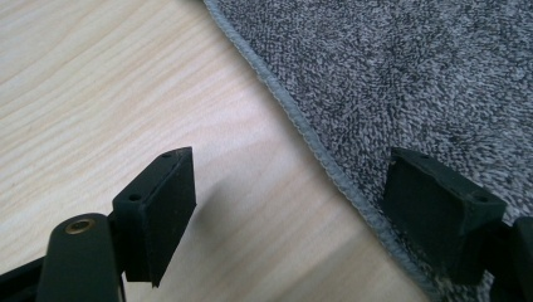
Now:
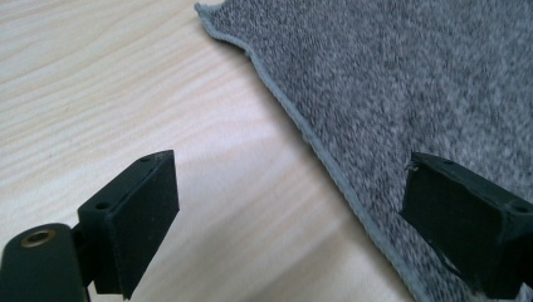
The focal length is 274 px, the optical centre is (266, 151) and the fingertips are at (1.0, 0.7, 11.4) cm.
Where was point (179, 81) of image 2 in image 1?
[151, 80]
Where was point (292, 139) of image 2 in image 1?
[292, 139]
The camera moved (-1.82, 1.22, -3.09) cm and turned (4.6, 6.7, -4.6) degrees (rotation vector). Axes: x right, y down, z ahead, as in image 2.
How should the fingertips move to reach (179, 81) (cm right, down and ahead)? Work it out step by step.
Match in image 1: (151, 80)
Lens distortion: small
With the camera's turn undone = (151, 80) rotated by (-4.6, -6.7, 4.6) degrees = (119, 89)
Shift in x = 119 - 179 = -60 px
Pixels from centre = 119 - 266 = -147 px
Depth = (focal length * move right - pixels from centre * move ahead) / shift = (274 * (-1.82) - (-147) * (-3.09)) / (-60) = (-498.68 - 454.23) / (-60) = -952.91 / (-60) = 15.9 cm
Right of the camera = (x - centre x) * depth / focal length = (179 - 266) * 15.9 / 274 = -5.0 cm
Down from the camera = (y - centre y) * depth / focal length = (81 - 151) * 15.9 / 274 = -4.1 cm
From the fingertips = (right, down, depth) - fingertips = (-5.0, -4.1, 15.9) - (1.0, 0.7, 11.4) = (-6.0, -4.8, 4.5) cm
Between the fingers? no
